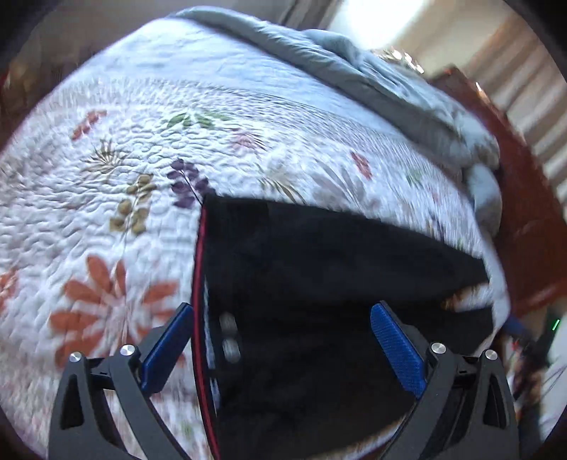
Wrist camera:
For point 405,76 versus point 298,201, the deeper object is point 405,76.
From where the picture was taken, point 169,411 is about 146 millimetres away.
From the lens, point 255,388 is about 188 millimetres away.
Of point 194,140 and point 368,121, the camera is closer to point 194,140.
From the lens, point 240,156 is about 333 millimetres away.
A string stretched from point 169,411 to point 368,121 would measure 881 millimetres.
